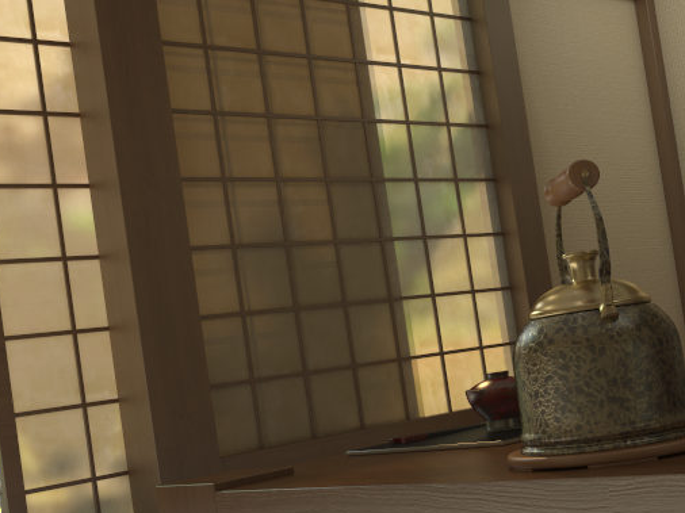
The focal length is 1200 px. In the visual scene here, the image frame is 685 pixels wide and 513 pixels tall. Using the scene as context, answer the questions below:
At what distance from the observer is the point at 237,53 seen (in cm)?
461

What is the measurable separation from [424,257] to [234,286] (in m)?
1.02

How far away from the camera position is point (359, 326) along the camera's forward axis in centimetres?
479

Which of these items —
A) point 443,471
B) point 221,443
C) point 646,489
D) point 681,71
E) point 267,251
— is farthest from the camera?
point 681,71

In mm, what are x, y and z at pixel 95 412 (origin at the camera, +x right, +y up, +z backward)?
(-837, -528, -4069)

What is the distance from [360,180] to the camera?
492cm

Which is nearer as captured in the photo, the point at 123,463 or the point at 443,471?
the point at 443,471

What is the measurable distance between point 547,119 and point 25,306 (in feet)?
9.40

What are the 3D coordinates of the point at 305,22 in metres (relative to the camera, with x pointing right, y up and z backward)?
(-0.15, 0.94, -4.86)

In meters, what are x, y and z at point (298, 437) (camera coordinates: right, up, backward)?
(-0.17, -0.68, -4.49)

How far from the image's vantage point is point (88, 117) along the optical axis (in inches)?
164

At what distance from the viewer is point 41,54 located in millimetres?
4168

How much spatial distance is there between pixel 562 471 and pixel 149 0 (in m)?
3.43

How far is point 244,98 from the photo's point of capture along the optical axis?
459cm

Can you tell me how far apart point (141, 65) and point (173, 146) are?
296mm

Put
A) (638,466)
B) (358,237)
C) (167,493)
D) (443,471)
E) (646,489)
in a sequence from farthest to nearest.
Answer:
1. (358,237)
2. (167,493)
3. (443,471)
4. (638,466)
5. (646,489)

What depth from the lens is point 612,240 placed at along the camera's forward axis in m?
6.01

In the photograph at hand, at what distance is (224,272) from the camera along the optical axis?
439 cm

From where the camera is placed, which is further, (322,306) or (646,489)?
(322,306)

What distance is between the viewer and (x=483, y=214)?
17.8 ft

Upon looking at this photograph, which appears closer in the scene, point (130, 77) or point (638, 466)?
point (638, 466)

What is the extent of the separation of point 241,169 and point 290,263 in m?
0.40

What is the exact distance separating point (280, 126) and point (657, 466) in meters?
3.73
